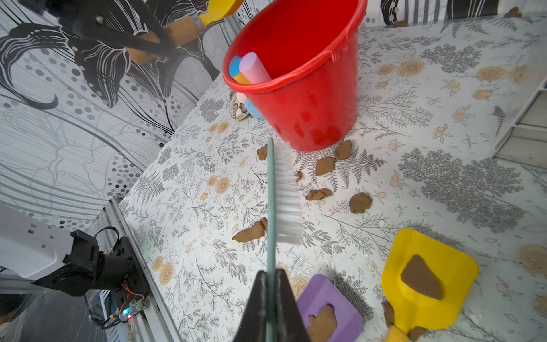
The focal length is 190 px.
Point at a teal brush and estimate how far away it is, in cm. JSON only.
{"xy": [283, 196], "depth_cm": 11.5}
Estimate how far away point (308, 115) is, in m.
0.280
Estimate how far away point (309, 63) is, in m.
0.207
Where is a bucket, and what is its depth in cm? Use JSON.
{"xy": [300, 34], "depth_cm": 35.2}
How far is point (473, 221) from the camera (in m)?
0.227
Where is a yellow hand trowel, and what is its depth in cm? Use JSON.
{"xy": [428, 312], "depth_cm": 20.5}
